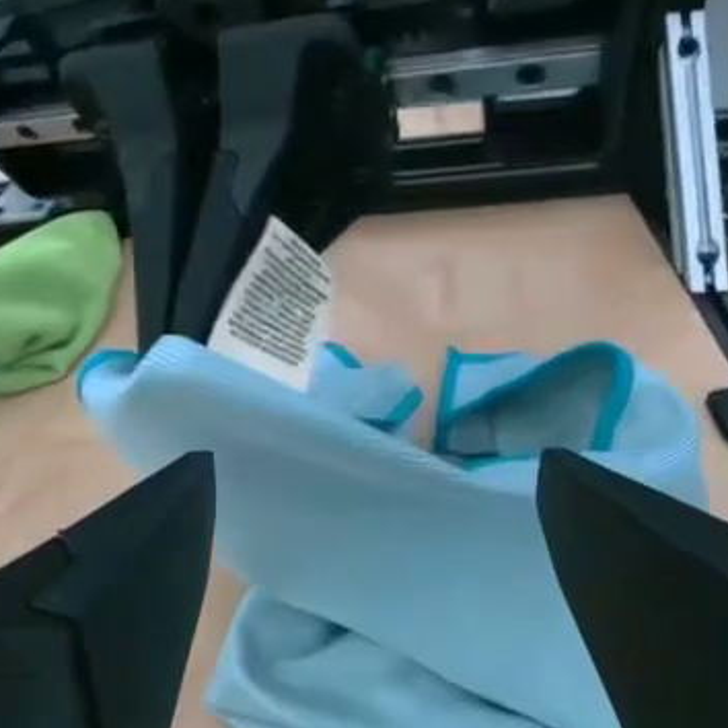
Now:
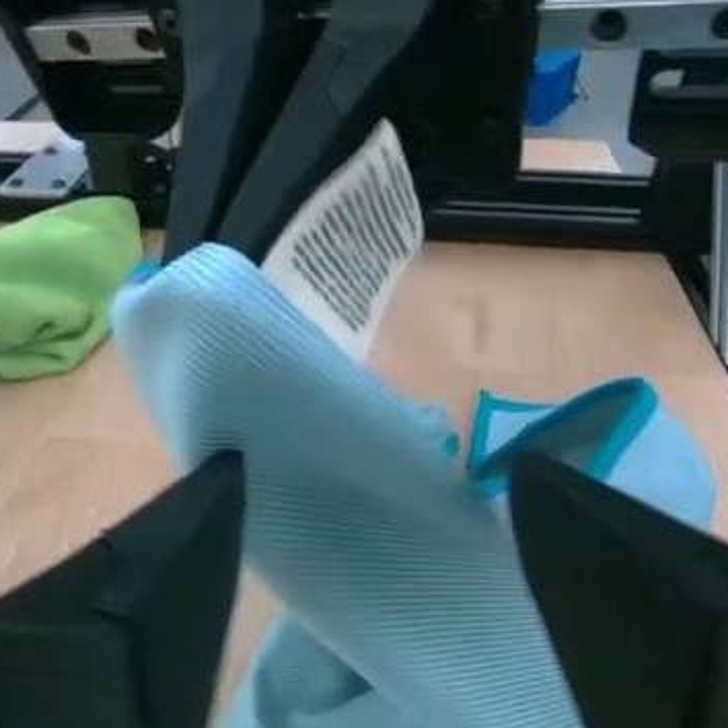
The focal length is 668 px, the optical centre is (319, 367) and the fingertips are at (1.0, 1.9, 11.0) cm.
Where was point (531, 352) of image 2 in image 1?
[497, 304]
